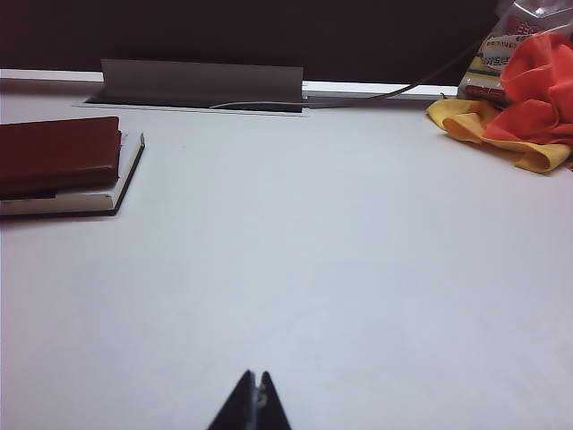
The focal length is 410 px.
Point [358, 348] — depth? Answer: 27.6 centimeters.
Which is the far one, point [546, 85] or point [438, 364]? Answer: Point [546, 85].
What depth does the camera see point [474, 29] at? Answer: 73.6 centimeters.
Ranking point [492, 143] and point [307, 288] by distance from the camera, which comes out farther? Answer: Point [492, 143].
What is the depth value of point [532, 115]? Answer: 56.2 centimeters.
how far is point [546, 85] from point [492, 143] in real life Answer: 10.1 centimeters.
